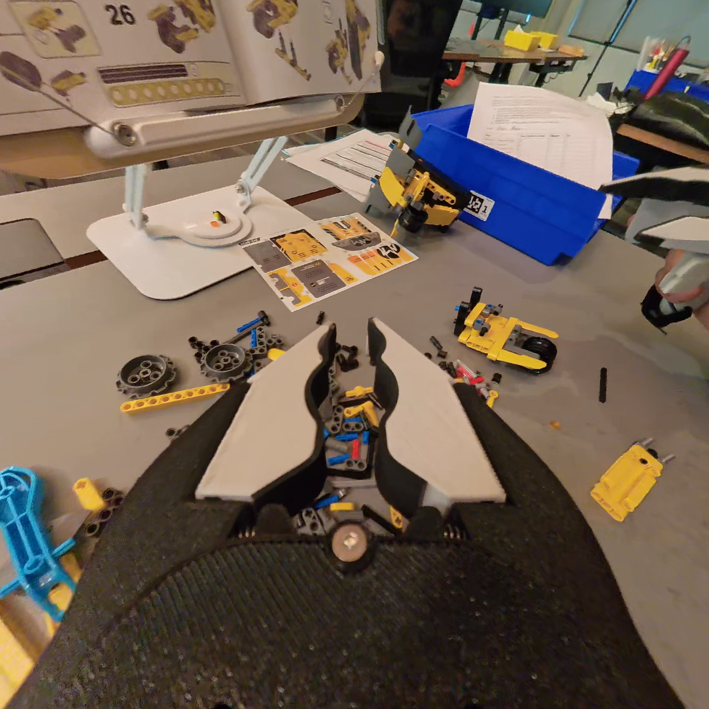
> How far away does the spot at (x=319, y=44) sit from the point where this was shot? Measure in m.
About 0.239 meters
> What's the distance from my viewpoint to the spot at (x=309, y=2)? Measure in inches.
About 8.8 inches
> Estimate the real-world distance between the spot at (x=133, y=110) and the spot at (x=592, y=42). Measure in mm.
About 7853 millimeters
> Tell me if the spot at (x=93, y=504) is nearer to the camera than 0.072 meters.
No
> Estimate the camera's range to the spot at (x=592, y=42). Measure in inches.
About 189.9 inches
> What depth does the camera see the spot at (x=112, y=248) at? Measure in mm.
About 314 millimeters
